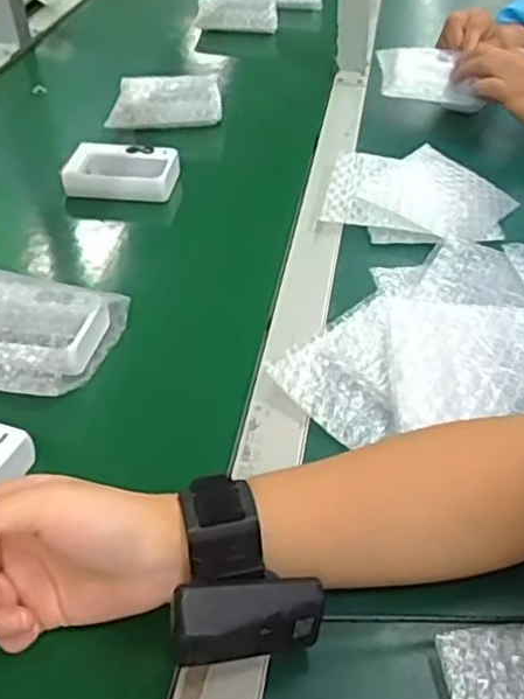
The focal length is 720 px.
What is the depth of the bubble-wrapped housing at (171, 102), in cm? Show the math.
Edges: (110, 111), (222, 108)
Real span ≈ 12.3 cm
Span in the image = √((222 - 110)² + (111 - 108)²) = 112 px
Depth = focal length × real span / span in the image = 720 × 12.3 / 112 = 79.1 cm
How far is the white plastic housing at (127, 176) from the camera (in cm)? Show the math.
Edges: (61, 169), (178, 176)
Real span ≈ 11.3 cm
Span in the image = √((178 - 61)² + (176 - 169)²) = 117 px
Depth = focal length × real span / span in the image = 720 × 11.3 / 117 = 69.5 cm
